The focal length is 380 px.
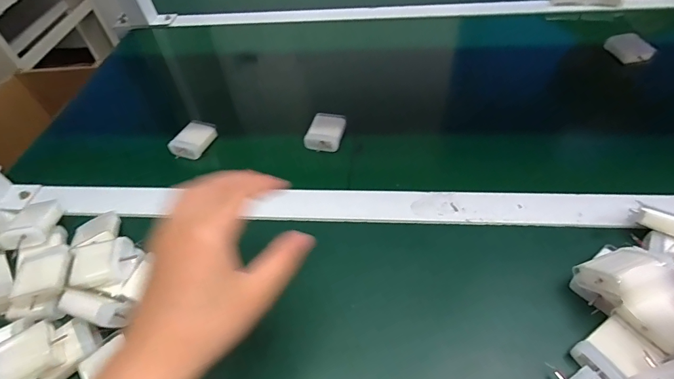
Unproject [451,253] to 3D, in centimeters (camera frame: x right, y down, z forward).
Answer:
(11.6, 6.5, 38.9)

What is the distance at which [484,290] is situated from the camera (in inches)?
14.53

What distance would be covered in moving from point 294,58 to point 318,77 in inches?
5.45

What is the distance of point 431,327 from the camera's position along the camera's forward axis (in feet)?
1.26

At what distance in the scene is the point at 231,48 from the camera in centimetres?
178.1

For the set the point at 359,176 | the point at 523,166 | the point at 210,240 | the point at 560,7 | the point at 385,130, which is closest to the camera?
the point at 210,240

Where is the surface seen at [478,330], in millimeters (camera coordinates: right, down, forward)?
(134, 134, 364)

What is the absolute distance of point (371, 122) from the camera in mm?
1681

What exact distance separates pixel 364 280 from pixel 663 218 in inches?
10.73

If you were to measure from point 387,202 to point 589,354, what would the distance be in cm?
21.5

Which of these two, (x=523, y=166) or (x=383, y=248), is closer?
(x=383, y=248)

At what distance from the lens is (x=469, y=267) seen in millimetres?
380

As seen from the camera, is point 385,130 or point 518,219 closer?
point 518,219

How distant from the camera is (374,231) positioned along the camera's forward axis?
16.15 inches

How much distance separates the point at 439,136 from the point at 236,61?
39.82 inches

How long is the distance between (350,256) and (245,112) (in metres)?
1.68

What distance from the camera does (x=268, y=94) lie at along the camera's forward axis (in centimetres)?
186.7

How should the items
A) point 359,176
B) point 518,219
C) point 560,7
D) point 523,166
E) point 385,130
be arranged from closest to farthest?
point 518,219 → point 560,7 → point 523,166 → point 385,130 → point 359,176

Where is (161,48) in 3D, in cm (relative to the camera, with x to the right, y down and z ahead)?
(-35.9, -29.0, 78.5)

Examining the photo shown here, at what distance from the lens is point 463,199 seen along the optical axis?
40.5cm

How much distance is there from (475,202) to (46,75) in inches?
48.33

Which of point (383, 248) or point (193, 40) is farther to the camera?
point (193, 40)

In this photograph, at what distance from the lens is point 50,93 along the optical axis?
1095 millimetres
